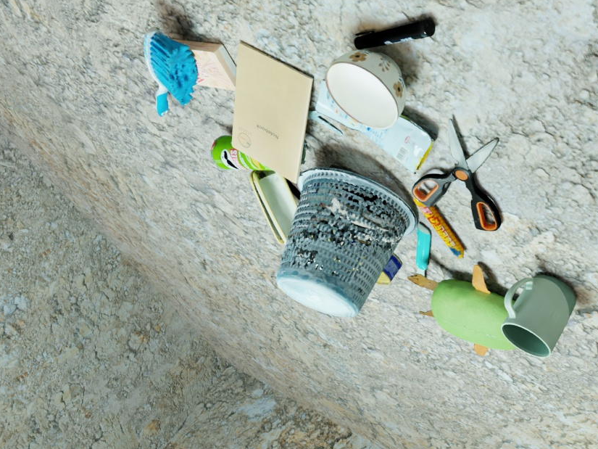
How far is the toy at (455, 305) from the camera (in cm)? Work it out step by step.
Opposite edges: (477, 264), (499, 349)
True span ~ 15.9 cm
Span in the image = sqrt((499 - 477)**2 + (349 - 264)**2) = 88 px
Focal length ~ 670 px
Depth = focal length * true span / span in the image = 670 * 15.9 / 88 = 121.1 cm
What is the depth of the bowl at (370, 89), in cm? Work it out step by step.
Opposite edges: (326, 87), (405, 87)
True span ~ 10.4 cm
Span in the image = 405 - 326 = 79 px
Depth = focal length * true span / span in the image = 670 * 10.4 / 79 = 88.2 cm
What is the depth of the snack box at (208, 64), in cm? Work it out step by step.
Opposite edges: (173, 39), (234, 89)
True span ~ 13.9 cm
Span in the image = sqrt((234 - 173)**2 + (89 - 39)**2) = 79 px
Depth = focal length * true span / span in the image = 670 * 13.9 / 79 = 117.9 cm
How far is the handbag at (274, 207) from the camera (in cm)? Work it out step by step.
Opposite edges: (253, 171), (285, 242)
True span ~ 15.8 cm
Span in the image = sqrt((285 - 253)**2 + (242 - 171)**2) = 78 px
Depth = focal length * true span / span in the image = 670 * 15.8 / 78 = 135.7 cm
